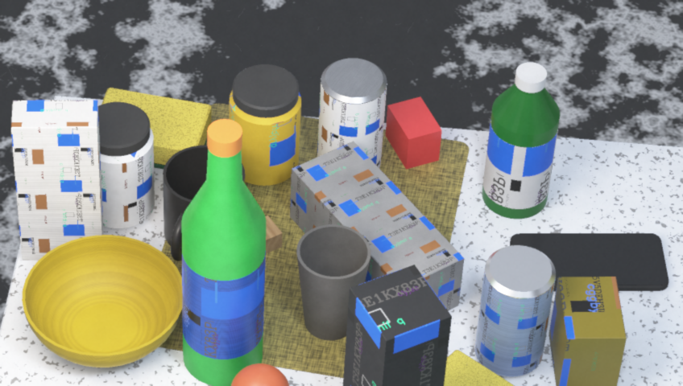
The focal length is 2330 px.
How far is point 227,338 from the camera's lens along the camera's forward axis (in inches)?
84.60

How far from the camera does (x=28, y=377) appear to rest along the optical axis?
2.198 metres

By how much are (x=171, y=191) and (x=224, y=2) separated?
5.524 ft

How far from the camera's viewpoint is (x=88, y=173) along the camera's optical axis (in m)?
2.217

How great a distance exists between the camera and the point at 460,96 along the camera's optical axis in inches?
148.76

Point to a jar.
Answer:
(126, 164)

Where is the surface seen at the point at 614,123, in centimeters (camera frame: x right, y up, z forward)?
(44.0, 11.2, 375.1)

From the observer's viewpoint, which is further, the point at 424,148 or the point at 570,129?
the point at 570,129

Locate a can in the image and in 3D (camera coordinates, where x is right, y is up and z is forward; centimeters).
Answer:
[352, 107], at (1.1, 8.5, 230.9)

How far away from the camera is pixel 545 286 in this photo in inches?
84.40

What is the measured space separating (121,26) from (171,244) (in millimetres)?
1656

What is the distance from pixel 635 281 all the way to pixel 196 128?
0.473 metres

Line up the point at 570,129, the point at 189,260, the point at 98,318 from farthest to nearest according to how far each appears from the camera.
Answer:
the point at 570,129
the point at 98,318
the point at 189,260

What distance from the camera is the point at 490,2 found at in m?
3.945

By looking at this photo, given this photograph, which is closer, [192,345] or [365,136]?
[192,345]

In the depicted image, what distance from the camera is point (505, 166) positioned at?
2322 millimetres

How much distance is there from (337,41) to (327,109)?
154.0 cm

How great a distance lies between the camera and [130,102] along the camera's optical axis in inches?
94.99

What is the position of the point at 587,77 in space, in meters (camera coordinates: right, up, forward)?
(0.404, 0.190, 3.823)
